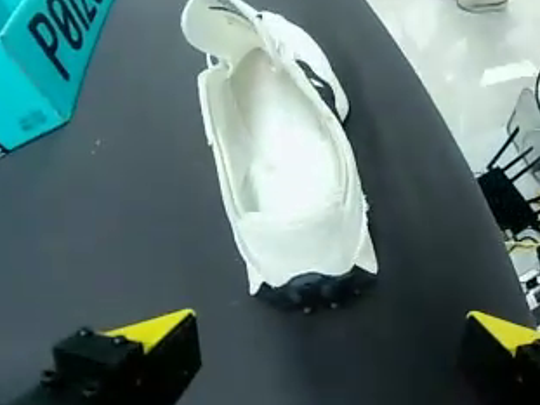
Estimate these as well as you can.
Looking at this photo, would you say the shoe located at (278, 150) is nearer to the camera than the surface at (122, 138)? Yes.
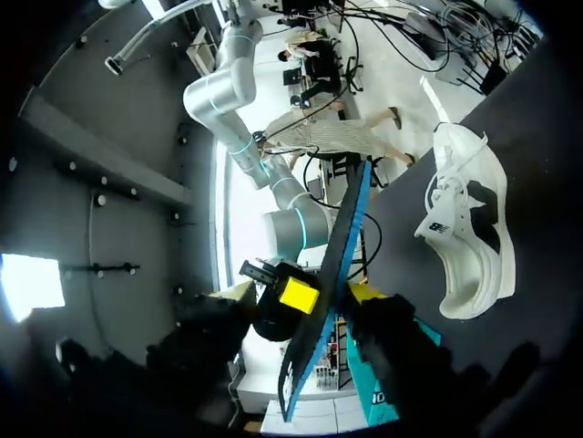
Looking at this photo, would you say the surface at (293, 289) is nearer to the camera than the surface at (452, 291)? Yes.
